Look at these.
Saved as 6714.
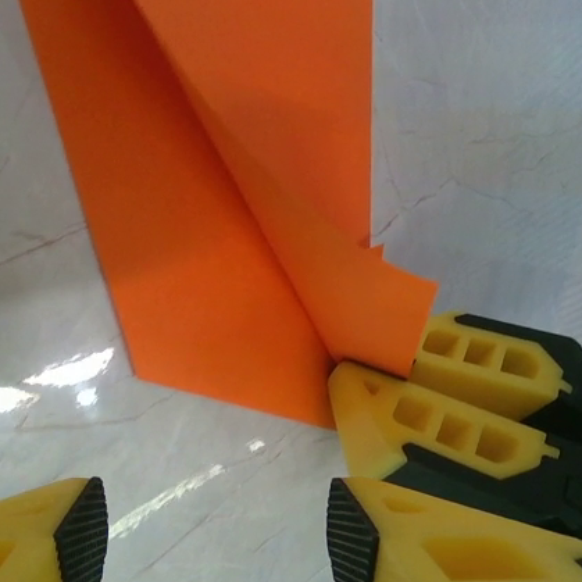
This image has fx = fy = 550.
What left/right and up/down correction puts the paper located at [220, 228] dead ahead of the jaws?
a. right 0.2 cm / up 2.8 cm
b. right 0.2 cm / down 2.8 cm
a
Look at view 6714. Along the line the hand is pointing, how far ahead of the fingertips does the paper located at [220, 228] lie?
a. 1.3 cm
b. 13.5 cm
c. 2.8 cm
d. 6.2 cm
d
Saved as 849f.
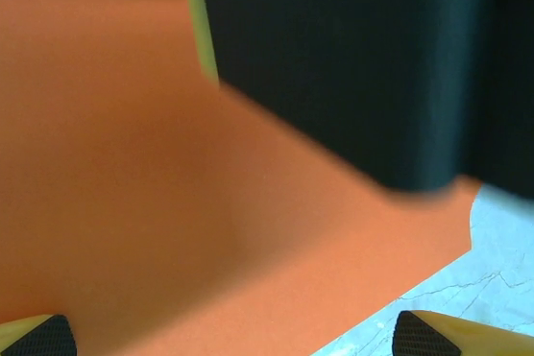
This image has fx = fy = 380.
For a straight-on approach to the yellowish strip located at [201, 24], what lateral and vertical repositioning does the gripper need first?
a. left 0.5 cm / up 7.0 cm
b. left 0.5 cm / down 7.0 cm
a
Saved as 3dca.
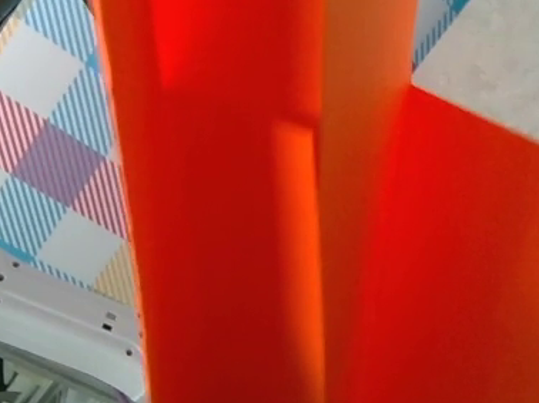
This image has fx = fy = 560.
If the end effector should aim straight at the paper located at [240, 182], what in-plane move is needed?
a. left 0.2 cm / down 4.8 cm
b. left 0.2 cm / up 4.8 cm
b
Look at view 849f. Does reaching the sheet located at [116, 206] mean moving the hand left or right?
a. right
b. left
b
